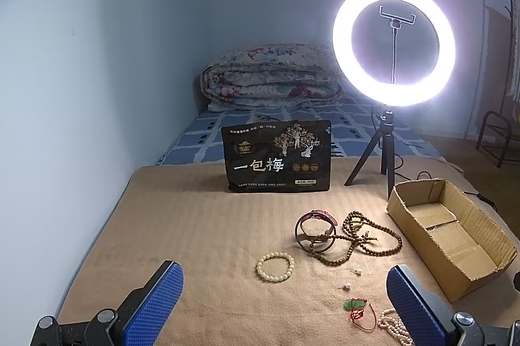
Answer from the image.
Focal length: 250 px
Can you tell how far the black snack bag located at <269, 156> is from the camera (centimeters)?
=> Approximately 54.9 centimeters.
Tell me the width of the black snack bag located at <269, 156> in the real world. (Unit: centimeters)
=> 16.3 centimeters
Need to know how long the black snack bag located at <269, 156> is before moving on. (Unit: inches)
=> Somewhere around 9.3 inches.
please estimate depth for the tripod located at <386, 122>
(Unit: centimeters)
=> 48.7 centimeters.
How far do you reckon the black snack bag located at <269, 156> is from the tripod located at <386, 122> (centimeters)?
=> 27.4 centimeters
